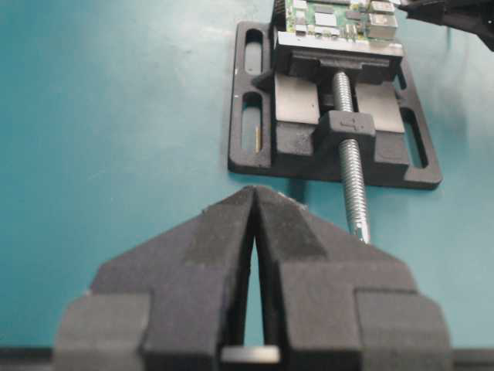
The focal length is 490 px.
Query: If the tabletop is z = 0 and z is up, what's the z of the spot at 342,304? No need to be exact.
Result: Its height is 22 cm.
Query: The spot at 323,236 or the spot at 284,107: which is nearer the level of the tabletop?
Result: It's the spot at 284,107.
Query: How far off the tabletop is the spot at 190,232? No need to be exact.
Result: Its height is 21 cm.
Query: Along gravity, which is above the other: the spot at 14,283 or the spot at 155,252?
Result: The spot at 155,252 is higher.
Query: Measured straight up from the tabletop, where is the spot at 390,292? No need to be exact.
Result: It's 22 cm up.
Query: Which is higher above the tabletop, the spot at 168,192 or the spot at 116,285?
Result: The spot at 116,285 is higher.
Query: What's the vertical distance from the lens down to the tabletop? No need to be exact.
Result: The camera is at 28 cm.
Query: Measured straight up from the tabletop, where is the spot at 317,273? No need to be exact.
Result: Its height is 22 cm.
